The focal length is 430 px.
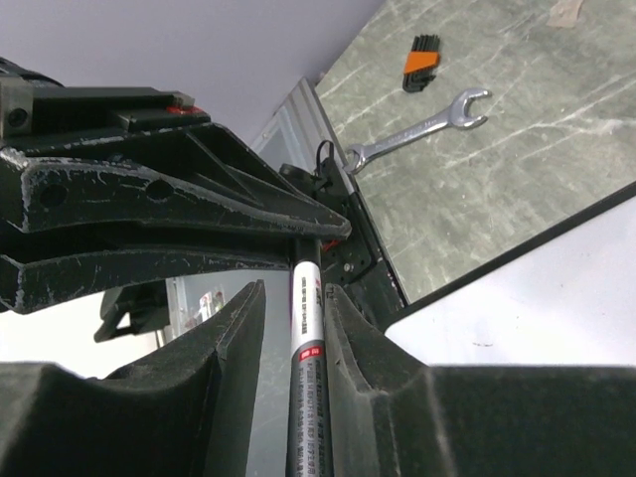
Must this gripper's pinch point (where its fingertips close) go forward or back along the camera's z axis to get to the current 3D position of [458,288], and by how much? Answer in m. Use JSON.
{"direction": "forward", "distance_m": 0.118}

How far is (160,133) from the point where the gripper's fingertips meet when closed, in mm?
79

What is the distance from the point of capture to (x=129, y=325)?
125.5 centimetres

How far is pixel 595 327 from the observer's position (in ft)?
0.753

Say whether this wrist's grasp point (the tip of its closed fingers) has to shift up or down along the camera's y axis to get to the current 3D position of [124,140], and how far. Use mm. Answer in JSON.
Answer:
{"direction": "up", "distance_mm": 52}

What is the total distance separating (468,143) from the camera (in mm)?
495

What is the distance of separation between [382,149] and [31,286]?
0.508 m

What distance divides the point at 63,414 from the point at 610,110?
0.475 metres

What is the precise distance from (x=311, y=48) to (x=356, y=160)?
240 millimetres

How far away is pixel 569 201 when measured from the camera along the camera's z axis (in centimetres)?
40.1

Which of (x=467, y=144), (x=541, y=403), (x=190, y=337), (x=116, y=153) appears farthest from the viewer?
(x=467, y=144)

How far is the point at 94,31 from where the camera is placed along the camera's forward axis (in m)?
0.607

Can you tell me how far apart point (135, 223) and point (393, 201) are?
442 millimetres

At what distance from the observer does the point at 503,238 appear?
44.2 cm

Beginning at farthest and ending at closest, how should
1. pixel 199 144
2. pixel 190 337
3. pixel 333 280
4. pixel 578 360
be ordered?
pixel 333 280
pixel 578 360
pixel 199 144
pixel 190 337

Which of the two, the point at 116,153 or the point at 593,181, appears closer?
the point at 116,153

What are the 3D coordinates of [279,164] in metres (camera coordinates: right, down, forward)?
(-0.069, -0.133, 0.772)

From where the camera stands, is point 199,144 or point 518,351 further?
point 518,351

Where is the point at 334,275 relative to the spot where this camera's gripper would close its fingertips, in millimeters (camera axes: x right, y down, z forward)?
(31, 34, 453)

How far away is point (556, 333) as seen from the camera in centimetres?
24.2

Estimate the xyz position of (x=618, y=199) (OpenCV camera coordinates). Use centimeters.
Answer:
(14.6, -1.9, 21.0)

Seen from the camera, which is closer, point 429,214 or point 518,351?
point 518,351

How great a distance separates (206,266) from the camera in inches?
6.73

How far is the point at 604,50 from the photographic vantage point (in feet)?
1.326

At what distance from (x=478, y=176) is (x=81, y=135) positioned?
0.424 m

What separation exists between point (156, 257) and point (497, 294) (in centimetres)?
19.3

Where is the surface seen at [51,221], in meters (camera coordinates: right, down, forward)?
(-0.080, -0.005, 0.127)
